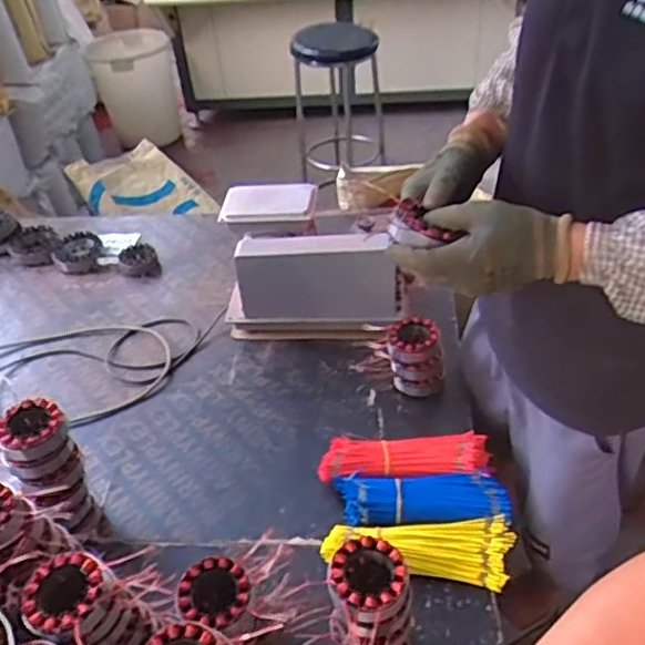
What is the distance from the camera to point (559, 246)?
63.4 centimetres

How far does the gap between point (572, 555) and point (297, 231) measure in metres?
0.697

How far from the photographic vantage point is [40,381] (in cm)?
120.8

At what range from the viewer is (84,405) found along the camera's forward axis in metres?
1.176

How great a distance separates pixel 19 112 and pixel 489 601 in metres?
2.135

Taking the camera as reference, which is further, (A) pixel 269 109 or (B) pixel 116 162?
(A) pixel 269 109

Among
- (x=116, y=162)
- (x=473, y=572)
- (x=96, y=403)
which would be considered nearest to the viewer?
(x=473, y=572)

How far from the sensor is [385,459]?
3.202ft

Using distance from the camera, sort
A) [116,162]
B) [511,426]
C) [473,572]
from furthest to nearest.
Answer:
[116,162]
[511,426]
[473,572]

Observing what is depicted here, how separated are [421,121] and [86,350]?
5.658 ft

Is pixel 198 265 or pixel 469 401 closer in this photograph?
pixel 469 401

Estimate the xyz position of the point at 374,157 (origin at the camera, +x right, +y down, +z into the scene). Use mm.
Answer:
(187, -598, 2370)

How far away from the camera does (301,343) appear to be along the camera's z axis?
122.6cm

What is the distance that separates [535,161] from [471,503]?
1.558 feet

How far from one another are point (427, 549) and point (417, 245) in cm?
44.1

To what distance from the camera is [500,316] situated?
0.757 m

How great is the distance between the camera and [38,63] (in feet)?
7.644

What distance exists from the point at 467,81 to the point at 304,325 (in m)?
1.525

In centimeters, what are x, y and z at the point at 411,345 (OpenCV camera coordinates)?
(14.4, 3.7, 105.1)

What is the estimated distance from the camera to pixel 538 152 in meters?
0.714

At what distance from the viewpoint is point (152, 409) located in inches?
44.79

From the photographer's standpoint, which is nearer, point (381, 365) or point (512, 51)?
point (512, 51)

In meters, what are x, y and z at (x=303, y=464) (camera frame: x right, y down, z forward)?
(-0.031, 0.225, 1.032)
